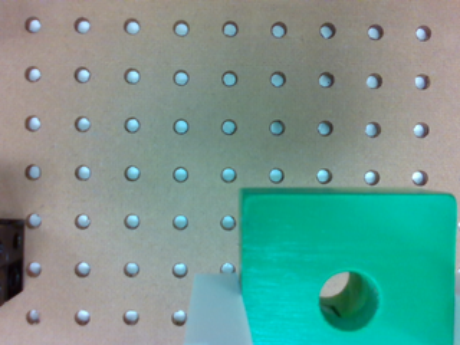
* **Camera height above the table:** 22.4 centimetres
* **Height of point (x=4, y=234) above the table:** 2.1 centimetres
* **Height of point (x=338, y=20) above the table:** 0.0 centimetres
